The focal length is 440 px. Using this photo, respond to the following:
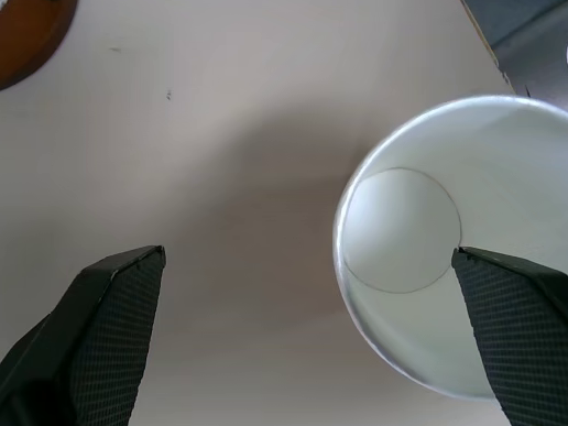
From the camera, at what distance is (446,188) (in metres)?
0.192

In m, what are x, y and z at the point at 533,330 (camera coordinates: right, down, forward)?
(0.043, 0.020, 0.076)

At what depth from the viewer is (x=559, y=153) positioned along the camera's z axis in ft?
0.398

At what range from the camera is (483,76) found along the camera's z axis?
0.650 feet

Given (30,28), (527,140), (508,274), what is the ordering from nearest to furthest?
(508,274)
(527,140)
(30,28)

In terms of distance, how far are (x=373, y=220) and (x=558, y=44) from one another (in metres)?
0.205

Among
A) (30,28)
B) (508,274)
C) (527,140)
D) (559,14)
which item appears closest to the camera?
(508,274)

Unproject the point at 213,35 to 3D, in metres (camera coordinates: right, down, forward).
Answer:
(-0.031, -0.078, 0.191)

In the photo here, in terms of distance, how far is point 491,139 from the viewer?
0.433 ft

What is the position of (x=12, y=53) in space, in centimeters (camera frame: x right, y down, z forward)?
(-11.6, -6.8, 18.0)

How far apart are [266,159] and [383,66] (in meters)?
0.066

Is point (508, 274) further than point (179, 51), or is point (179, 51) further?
point (179, 51)

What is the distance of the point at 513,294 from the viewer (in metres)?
0.082

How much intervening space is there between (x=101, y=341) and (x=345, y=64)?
16.4cm

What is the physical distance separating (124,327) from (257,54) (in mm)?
149

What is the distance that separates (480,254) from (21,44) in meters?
0.193

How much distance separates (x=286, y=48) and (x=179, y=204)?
83mm

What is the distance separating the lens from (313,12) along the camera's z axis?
0.193m

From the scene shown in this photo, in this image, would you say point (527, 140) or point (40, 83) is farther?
point (40, 83)

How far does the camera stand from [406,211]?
0.195 meters

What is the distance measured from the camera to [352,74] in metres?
0.194

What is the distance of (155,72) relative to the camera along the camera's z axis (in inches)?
7.47
